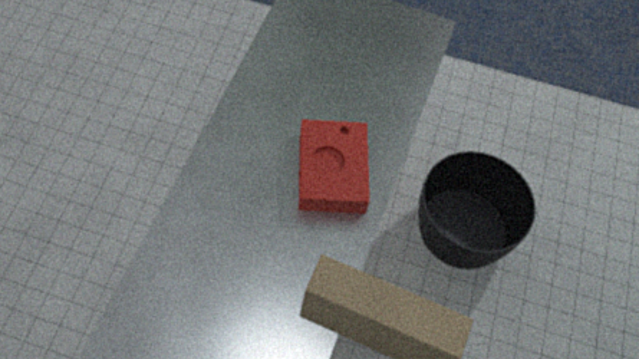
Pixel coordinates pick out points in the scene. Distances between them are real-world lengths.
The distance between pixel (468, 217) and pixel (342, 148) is 141 millimeters.
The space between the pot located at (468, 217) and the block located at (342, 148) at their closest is 46 millimeters.
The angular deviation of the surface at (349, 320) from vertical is 0°.
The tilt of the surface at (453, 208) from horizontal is 0°.
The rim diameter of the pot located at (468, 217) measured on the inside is 100 millimeters.
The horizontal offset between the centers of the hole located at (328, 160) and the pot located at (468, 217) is 144 millimeters.
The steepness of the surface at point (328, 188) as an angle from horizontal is 0°.
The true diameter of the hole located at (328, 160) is 33 millimeters.
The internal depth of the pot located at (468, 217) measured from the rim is 60 millimeters.
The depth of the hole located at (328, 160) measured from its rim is 6 millimeters.
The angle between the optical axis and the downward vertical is 29°.
